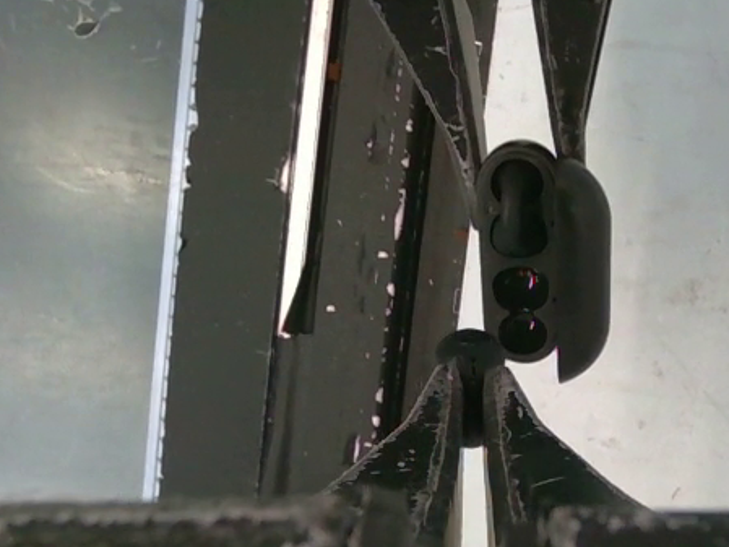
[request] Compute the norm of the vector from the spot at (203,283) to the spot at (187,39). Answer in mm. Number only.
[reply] 126
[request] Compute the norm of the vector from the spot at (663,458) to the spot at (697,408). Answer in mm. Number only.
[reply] 29
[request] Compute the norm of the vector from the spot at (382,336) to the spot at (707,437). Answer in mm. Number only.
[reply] 163
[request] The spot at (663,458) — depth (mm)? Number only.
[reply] 307
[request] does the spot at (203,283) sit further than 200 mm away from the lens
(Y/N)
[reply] Y.
